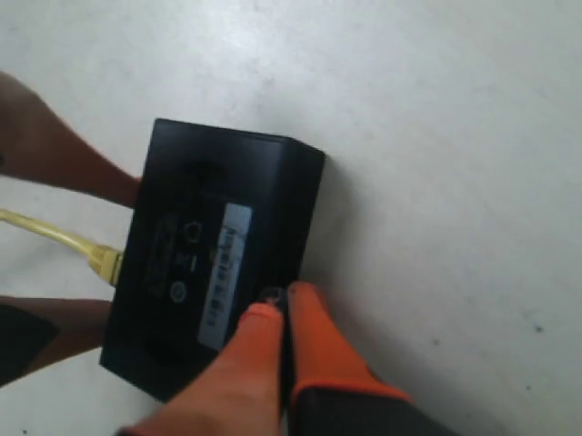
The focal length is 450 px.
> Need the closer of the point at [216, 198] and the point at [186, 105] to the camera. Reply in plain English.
That would be the point at [216, 198].
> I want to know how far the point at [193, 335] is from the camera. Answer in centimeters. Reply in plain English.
Approximately 12.3 cm.
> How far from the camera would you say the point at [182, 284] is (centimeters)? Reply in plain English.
12.7 cm or so.
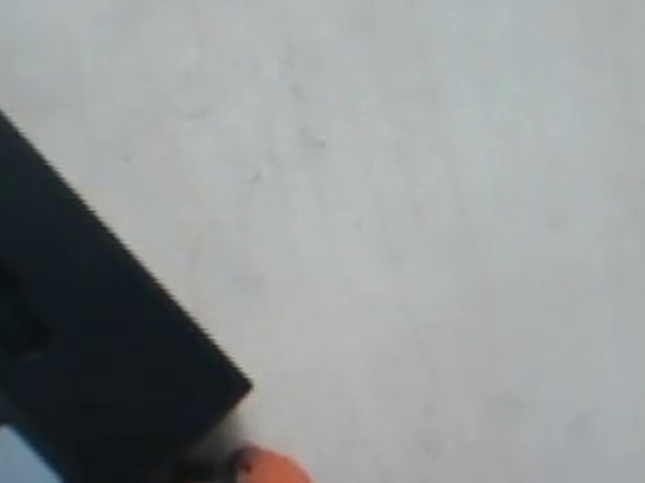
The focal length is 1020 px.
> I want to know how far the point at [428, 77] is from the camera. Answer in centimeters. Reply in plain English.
Approximately 13.4 cm.
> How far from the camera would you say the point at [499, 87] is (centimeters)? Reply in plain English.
13.6 cm or so.
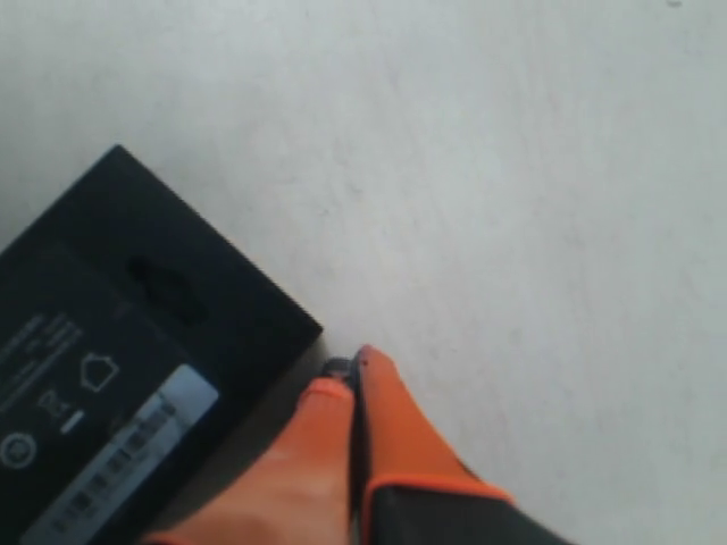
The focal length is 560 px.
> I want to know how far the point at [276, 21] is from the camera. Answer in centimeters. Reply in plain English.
Approximately 12.9 cm.
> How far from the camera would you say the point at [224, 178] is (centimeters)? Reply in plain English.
12.5 cm or so.
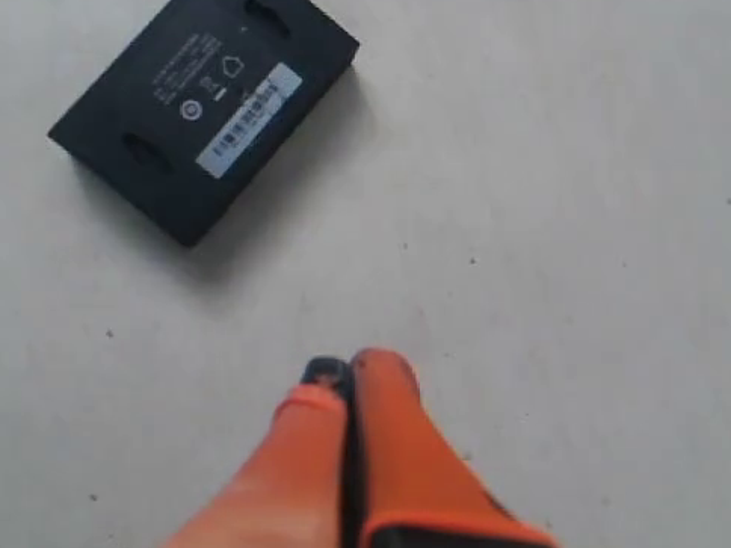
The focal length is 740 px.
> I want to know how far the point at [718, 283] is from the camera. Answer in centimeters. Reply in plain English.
Approximately 25.9 cm.
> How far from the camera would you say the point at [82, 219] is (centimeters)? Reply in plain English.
23.2 cm or so.
